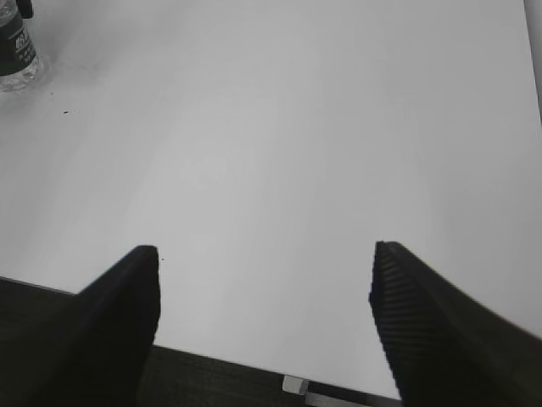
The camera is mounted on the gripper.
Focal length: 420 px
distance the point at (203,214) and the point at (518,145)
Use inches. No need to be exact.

about 14 inches

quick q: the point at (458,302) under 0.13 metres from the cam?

yes

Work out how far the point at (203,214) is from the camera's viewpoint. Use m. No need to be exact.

about 0.38 metres

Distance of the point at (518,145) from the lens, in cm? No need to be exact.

about 47 centimetres

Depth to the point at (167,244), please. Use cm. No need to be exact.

about 37 centimetres

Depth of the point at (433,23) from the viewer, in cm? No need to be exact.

about 53 centimetres

